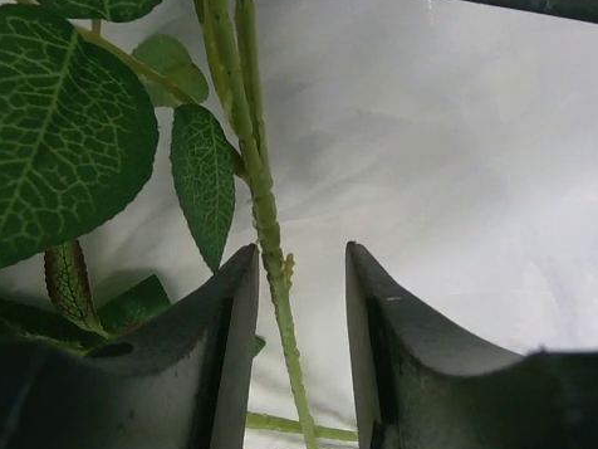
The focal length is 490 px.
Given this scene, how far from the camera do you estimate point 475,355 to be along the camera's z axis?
0.072 meters

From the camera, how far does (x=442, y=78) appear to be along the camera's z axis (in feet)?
0.476

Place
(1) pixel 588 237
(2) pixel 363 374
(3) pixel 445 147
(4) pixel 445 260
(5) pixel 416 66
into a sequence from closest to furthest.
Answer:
1. (2) pixel 363 374
2. (5) pixel 416 66
3. (3) pixel 445 147
4. (4) pixel 445 260
5. (1) pixel 588 237

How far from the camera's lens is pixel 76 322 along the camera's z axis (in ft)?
0.488

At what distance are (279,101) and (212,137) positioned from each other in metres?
0.040

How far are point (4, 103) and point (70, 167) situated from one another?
1.2 centimetres

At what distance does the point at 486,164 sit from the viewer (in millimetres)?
174

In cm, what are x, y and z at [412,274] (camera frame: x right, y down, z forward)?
(4.6, 2.0, 19.8)

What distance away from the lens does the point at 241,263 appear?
0.126 metres

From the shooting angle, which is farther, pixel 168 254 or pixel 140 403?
pixel 168 254

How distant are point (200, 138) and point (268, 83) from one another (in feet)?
0.132

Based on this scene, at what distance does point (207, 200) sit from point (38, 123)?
0.114 feet

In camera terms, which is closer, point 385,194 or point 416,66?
point 416,66

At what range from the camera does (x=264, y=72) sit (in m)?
0.127

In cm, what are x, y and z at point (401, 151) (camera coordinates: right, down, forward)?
(3.3, -2.4, 15.8)

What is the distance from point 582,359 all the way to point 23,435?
0.124ft

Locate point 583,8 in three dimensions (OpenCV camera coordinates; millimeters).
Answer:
(88, -66, 145)

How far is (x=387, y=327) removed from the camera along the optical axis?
87mm

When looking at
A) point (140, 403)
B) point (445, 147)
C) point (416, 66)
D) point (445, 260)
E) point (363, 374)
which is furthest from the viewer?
point (445, 260)

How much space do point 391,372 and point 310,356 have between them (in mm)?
147

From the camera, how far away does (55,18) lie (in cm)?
7.7

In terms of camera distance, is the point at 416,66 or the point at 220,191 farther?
the point at 416,66

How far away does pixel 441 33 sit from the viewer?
0.135 m
